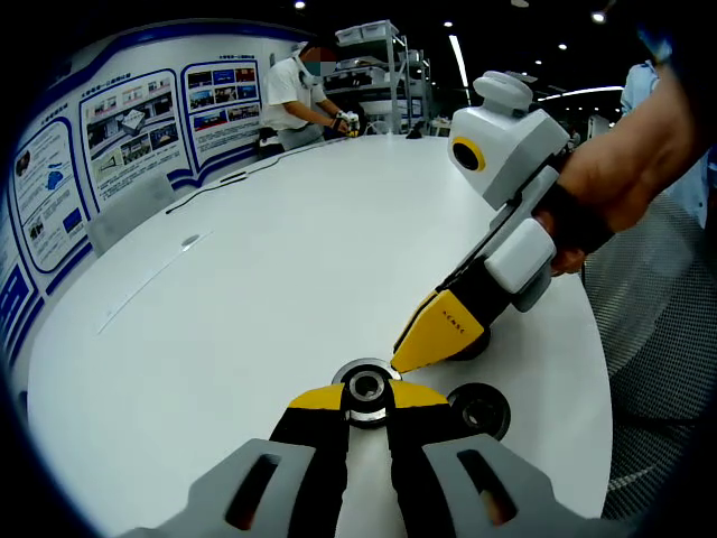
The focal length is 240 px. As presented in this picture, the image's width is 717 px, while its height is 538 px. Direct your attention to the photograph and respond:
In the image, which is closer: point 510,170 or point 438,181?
point 510,170

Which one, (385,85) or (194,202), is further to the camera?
(385,85)

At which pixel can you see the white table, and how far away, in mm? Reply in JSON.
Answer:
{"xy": [225, 325], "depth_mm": 193}

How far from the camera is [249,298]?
0.222 meters

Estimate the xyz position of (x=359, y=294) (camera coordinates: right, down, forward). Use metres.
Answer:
(-0.005, 0.017, 0.215)

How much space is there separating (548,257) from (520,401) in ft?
0.327

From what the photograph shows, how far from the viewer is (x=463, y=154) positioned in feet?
0.448

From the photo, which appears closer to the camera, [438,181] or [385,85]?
[438,181]

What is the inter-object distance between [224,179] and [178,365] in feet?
2.803

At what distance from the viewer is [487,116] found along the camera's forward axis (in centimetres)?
10.6

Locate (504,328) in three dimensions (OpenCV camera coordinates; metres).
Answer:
(0.113, 0.043, 0.166)

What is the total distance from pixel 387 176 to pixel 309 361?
467 mm

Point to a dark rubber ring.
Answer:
(344, 378)

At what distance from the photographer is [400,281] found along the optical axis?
223mm

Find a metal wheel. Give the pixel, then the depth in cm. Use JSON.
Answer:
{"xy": [369, 387], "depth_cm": 13.0}

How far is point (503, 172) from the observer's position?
118 mm

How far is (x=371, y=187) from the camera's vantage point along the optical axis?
45.6cm

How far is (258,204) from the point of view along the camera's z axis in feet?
1.496

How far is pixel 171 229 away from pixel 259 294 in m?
0.453

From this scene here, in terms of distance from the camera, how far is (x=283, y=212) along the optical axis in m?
0.394
